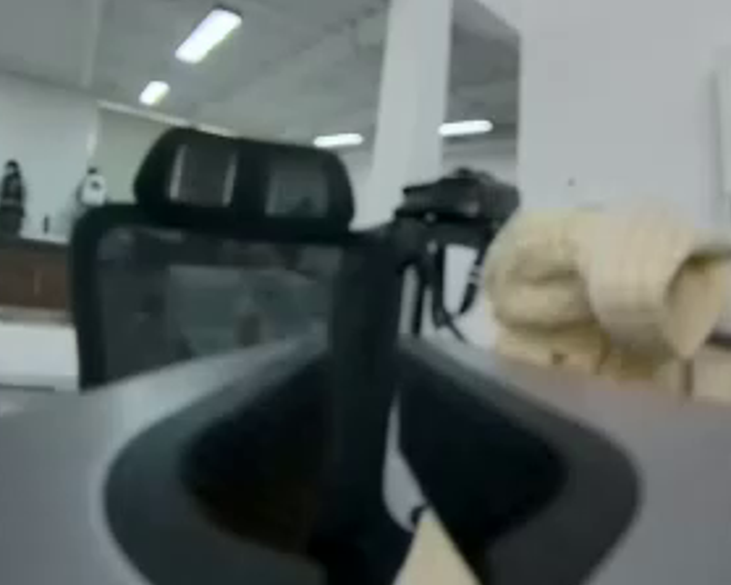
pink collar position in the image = not in the image
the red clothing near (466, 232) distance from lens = can't see any red clothing
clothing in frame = yes
